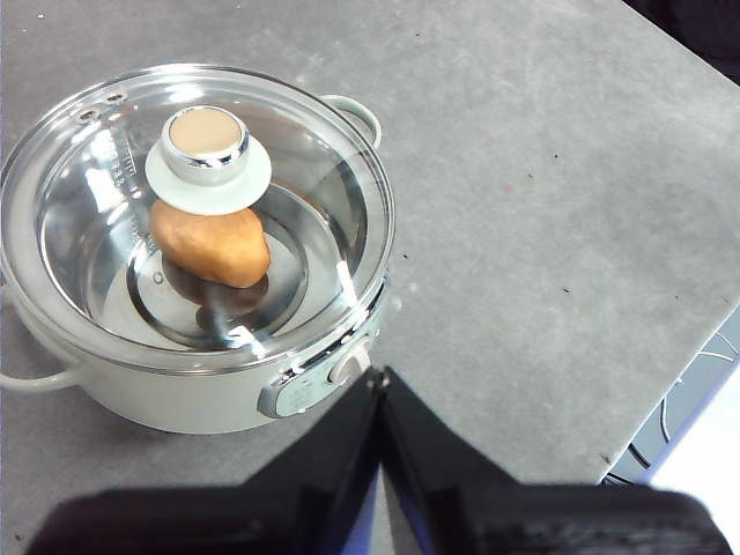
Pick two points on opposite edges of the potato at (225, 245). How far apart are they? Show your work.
True size ≈ 7.9 cm
Opposite edges: (154, 239), (268, 250)
Size in the image = √((268 − 154)² + (250 − 239)²) = 115 px
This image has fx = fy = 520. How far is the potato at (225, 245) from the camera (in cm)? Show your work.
Depth = focal length × true size ÷ size in the image = 520 × 7.9 ÷ 115 = 35.7 cm
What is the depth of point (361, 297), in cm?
32.7
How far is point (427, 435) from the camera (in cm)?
9.4
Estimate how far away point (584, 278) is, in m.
0.54
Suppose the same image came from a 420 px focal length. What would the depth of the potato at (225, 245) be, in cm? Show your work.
Depth = focal length × true size ÷ size in the image = 420 × 7.9 ÷ 115 = 28.9 cm
